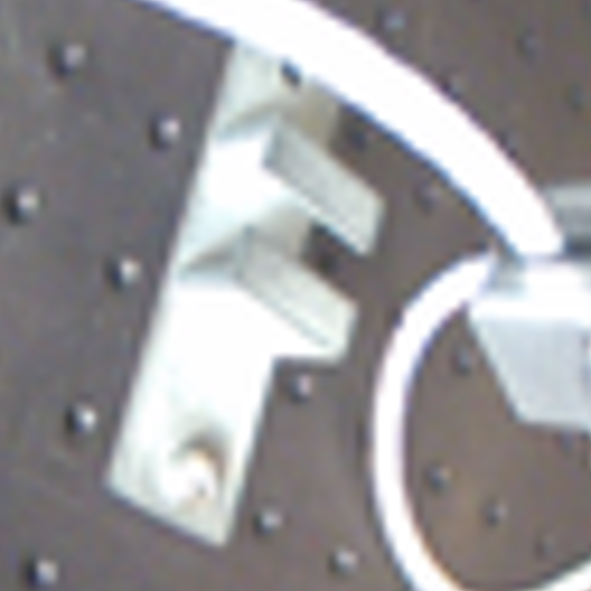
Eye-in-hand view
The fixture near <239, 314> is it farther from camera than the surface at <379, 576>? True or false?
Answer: False.
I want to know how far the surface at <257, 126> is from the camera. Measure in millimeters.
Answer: Approximately 206 mm.
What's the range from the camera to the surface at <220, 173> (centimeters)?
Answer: Approximately 21.5 cm.
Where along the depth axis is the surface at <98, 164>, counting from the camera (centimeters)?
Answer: Approximately 20.4 cm.
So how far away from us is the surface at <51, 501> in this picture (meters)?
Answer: Approximately 0.197 m.
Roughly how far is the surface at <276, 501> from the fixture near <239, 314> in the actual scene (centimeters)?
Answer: Approximately 4.3 cm.
